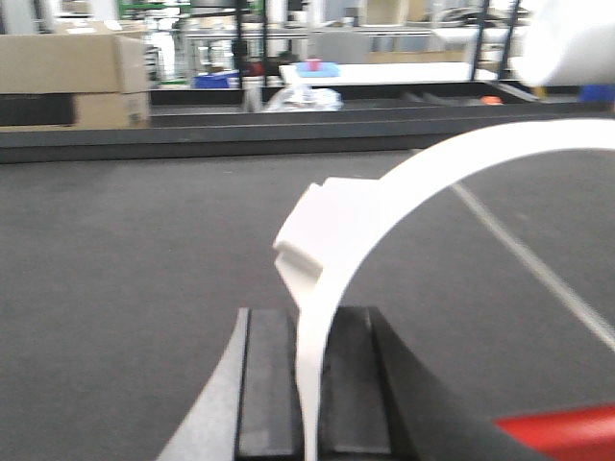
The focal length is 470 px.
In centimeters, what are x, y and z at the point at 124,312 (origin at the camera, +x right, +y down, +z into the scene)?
(-24.2, 12.9, 63.6)

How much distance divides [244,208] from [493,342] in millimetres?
514

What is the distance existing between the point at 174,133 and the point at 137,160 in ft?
0.444

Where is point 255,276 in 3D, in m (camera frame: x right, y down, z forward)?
(-0.076, 0.091, 0.713)

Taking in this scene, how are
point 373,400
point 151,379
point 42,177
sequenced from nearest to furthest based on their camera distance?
point 373,400 < point 151,379 < point 42,177

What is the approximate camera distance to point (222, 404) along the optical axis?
3.22 inches

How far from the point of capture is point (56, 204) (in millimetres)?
949

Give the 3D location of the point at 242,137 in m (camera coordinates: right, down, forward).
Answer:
(-0.152, -0.188, 1.142)

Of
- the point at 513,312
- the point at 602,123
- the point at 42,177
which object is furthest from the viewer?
the point at 42,177

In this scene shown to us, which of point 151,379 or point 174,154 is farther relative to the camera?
point 174,154

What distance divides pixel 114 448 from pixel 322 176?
2.342ft

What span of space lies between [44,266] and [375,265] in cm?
51.1

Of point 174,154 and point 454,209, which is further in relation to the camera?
point 174,154

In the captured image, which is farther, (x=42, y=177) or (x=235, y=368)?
(x=42, y=177)

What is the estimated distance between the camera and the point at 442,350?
1.863 ft

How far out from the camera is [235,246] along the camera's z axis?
0.791 m

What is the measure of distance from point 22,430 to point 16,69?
0.937 metres

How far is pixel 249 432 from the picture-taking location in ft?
0.248

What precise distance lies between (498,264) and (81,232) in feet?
2.297

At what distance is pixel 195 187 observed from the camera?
3.321ft

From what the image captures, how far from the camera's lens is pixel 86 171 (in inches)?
43.80

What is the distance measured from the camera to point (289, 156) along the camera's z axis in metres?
1.191

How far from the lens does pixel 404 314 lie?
62.8 cm
